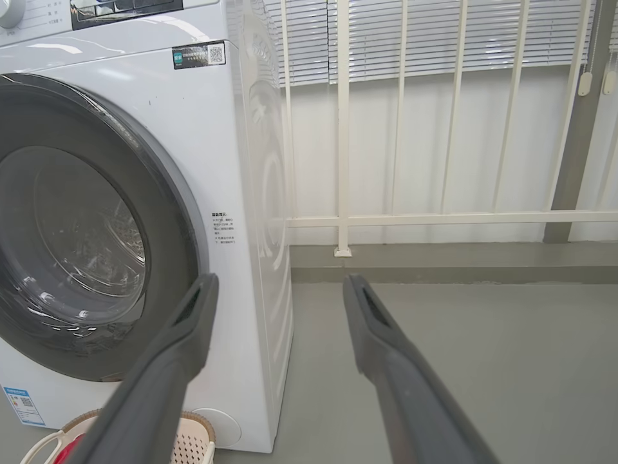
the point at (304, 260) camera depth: 1.41 m
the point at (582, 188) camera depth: 1.41 m
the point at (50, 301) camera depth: 0.53 m
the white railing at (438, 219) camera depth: 1.41 m
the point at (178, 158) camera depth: 0.42 m
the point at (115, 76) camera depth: 0.40 m
